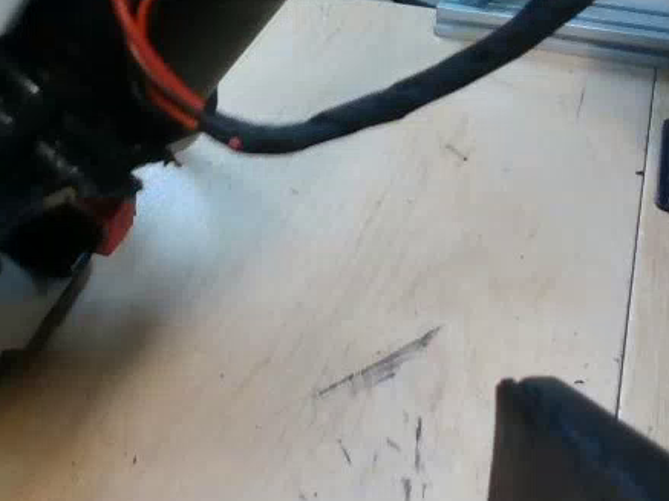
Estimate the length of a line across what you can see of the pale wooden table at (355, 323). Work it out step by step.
Physical size: about 25.4 cm
Opposite edges: (65, 323), (626, 323)
Size in pixels = 626 - 65 = 561 px
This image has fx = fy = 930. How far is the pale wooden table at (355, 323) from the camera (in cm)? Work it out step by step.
Depth = focal length * physical size / size in pixels = 930 * 25.4 / 561 = 42.1 cm
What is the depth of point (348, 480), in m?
0.364
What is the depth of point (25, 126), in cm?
21.4
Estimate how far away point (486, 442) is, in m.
0.375
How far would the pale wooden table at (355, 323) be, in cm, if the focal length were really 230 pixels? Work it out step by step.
Depth = focal length * physical size / size in pixels = 230 * 25.4 / 561 = 10.4 cm
